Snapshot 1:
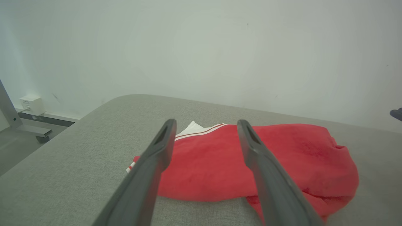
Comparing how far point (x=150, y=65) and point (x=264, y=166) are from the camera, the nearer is point (x=264, y=166).
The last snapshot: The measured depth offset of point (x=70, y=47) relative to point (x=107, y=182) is 16.1 inches.
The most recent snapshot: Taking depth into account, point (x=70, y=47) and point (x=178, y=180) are 30.9 inches apart.
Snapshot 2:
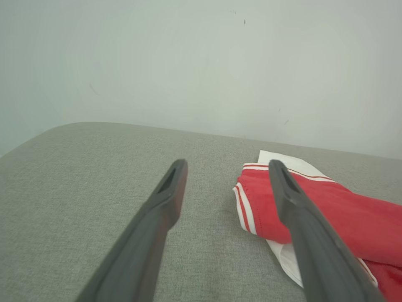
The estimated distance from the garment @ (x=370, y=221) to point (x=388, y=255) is 1.4 inches.
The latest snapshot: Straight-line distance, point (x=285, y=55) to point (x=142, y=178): 19.9 inches.
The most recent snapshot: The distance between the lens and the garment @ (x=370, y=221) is 7.6 inches.
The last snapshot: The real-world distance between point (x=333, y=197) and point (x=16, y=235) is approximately 13.8 inches.
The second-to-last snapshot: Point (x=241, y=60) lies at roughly 23.2 inches from the camera.
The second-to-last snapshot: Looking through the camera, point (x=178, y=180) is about 7.7 inches away.
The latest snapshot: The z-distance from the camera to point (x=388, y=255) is 6.5 inches.
